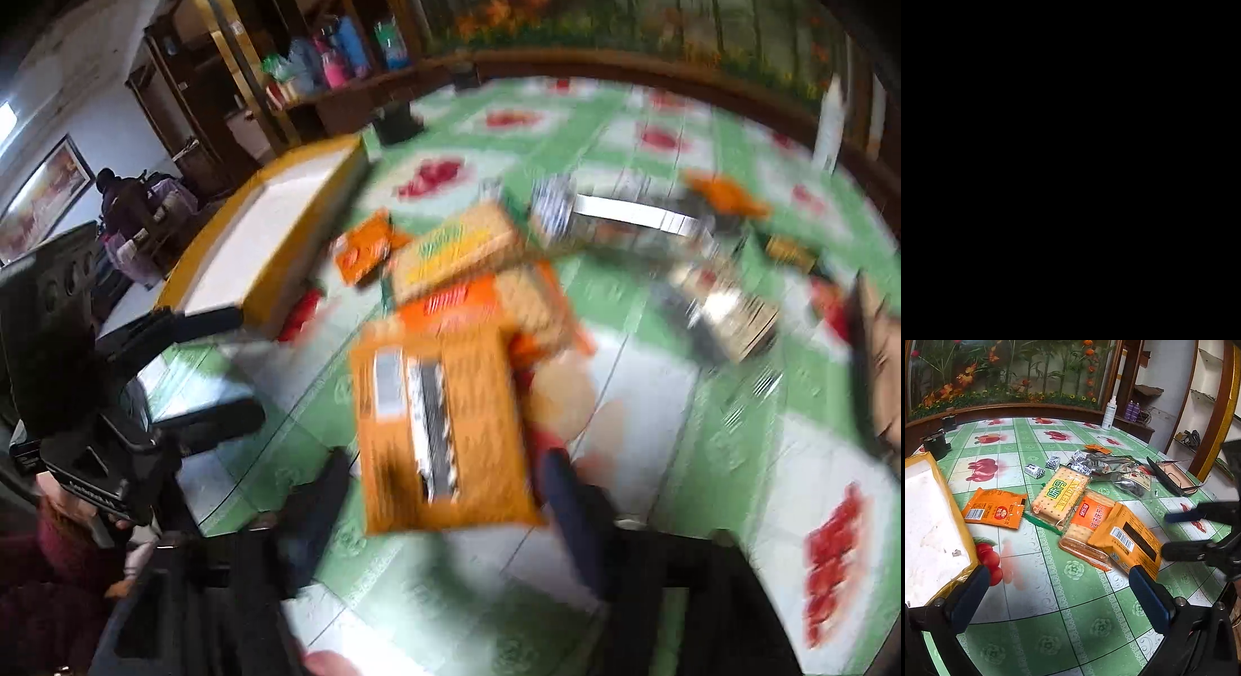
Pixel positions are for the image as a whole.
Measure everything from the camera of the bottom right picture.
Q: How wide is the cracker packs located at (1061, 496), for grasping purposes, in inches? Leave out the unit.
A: 1.8
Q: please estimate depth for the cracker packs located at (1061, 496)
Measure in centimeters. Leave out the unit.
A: 21.1
